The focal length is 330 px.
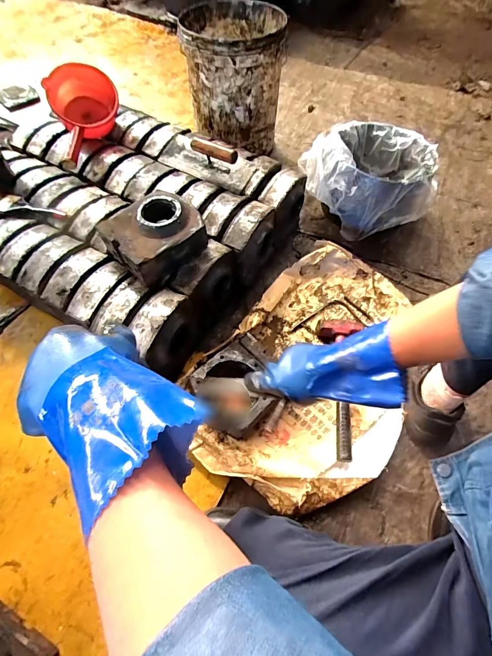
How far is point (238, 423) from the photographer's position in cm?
64.6

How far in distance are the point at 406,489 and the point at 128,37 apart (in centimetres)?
215.0

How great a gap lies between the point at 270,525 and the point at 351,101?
4.889 ft

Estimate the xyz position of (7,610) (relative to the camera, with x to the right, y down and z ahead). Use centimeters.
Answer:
(-40.6, 48.0, 55.7)

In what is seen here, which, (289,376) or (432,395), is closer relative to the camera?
(289,376)

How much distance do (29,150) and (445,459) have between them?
3.873 feet

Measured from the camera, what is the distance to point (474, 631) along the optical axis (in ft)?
0.830

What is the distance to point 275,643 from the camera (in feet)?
0.478

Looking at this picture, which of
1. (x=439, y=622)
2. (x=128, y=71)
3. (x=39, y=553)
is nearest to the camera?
(x=439, y=622)

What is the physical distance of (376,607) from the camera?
242 millimetres

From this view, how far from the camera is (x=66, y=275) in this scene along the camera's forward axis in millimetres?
685

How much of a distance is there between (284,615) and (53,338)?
0.266 meters

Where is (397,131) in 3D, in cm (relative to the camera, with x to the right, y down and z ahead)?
(42.9, -55.8, 93.1)

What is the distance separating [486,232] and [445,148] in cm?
37.2

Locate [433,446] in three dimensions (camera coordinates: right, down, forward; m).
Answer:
(0.401, 0.253, 0.699)

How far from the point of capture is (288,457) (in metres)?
0.667

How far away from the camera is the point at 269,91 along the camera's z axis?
0.962 m

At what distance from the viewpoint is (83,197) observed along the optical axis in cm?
80.6

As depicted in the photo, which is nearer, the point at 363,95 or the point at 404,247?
the point at 404,247

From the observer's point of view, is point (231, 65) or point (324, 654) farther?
point (231, 65)

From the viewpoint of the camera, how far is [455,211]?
1012mm

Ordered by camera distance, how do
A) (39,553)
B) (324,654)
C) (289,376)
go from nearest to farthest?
(324,654) → (289,376) → (39,553)

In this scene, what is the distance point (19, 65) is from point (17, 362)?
138.4 centimetres
